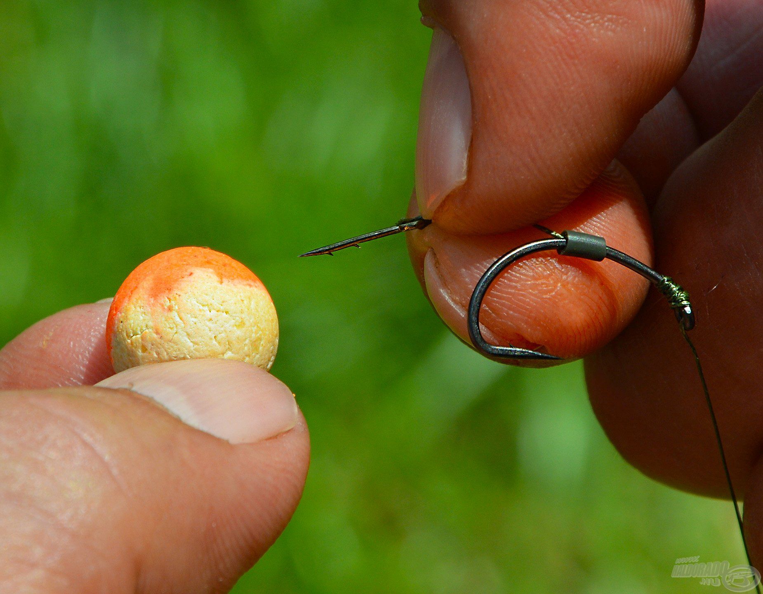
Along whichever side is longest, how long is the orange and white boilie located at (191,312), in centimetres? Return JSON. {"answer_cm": 1.4}
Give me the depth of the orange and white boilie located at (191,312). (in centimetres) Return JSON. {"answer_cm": 8.8}
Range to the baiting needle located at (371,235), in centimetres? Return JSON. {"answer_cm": 9.7}
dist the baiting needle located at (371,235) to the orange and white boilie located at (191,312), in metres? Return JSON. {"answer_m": 0.019}
